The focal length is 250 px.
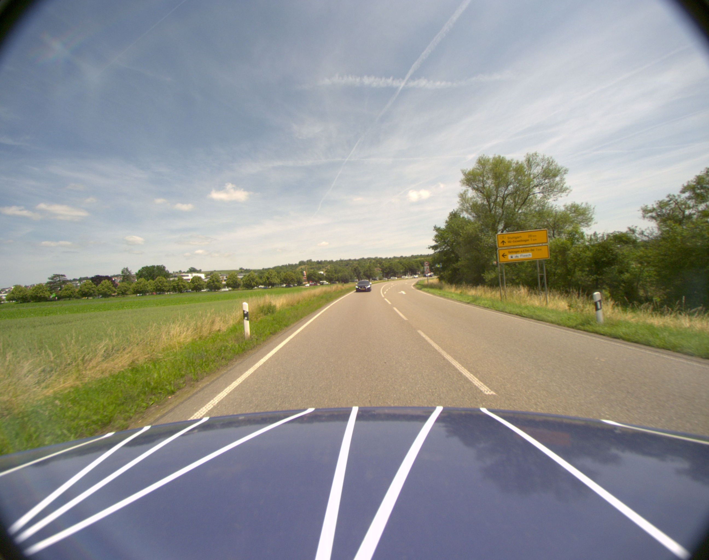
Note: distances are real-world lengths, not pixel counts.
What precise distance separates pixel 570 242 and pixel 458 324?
14.0m

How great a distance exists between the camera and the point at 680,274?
10.9 m

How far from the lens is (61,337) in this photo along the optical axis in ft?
30.8

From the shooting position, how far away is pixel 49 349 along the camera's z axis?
23.6 feet

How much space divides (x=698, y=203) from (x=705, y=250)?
9.11 feet

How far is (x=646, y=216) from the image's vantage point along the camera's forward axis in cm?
1396

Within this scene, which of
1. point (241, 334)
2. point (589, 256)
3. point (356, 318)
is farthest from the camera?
point (589, 256)

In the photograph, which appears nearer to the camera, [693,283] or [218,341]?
[218,341]

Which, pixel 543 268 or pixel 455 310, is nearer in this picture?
pixel 455 310

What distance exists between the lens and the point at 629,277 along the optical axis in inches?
553

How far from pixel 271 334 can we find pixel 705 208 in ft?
58.6

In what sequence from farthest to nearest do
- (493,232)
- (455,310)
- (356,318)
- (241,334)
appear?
(493,232), (455,310), (356,318), (241,334)

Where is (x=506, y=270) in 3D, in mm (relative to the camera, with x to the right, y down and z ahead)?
(14231, -1192, 23505)

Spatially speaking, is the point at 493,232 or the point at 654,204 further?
the point at 493,232

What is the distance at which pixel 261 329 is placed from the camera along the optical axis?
8323 millimetres

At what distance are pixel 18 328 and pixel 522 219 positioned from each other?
38.8 m

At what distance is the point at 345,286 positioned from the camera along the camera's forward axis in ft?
131

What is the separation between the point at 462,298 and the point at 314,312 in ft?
32.2

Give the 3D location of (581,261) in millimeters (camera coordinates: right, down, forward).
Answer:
(15214, -1425, 16780)

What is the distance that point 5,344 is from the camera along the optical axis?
28.2 feet

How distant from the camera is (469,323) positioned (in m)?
8.76

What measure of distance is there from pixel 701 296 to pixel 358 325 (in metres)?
15.7

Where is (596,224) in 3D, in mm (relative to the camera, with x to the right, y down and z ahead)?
(26199, -6379, 27153)
